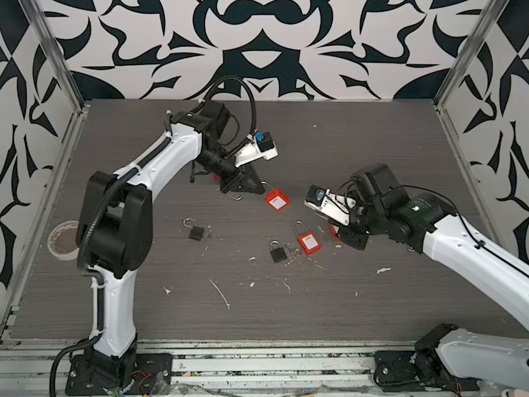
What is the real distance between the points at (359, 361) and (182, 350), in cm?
35.9
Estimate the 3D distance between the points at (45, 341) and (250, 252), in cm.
48.0
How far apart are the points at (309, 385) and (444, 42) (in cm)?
97.3
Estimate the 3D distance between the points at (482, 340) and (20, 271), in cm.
97.5
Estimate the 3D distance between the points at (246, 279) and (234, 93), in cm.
62.5
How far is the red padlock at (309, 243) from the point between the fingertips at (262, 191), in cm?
18.3
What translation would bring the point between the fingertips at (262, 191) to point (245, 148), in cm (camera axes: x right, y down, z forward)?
-3.8, -9.8, -7.0
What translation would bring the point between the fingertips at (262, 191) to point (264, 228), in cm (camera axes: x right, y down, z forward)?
1.1, 10.7, 9.9
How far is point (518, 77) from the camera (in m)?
0.95
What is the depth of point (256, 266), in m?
0.90
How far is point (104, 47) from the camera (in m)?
1.13
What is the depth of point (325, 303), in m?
0.85
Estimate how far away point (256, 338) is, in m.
0.80
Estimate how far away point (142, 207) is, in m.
0.53
